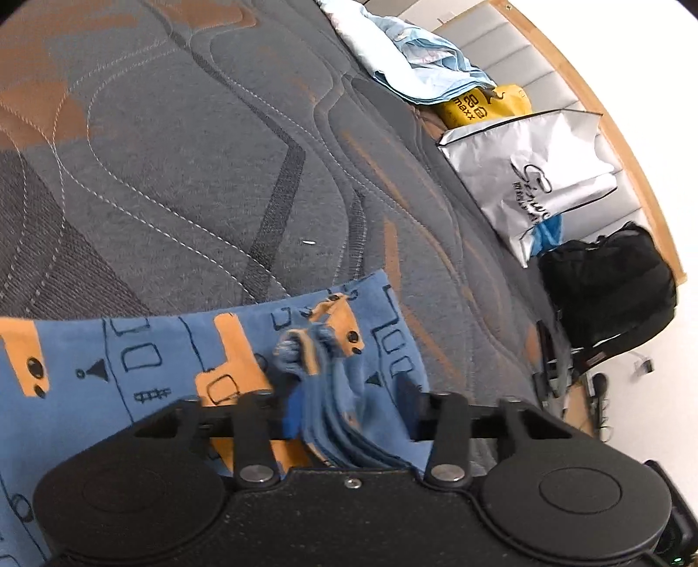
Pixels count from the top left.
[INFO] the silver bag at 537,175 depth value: 0.52 m.
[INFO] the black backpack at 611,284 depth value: 0.66 m.
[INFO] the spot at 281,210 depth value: 0.23 m.
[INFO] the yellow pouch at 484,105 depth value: 0.69 m.
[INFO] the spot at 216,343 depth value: 0.14 m.
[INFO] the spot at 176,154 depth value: 0.17 m.
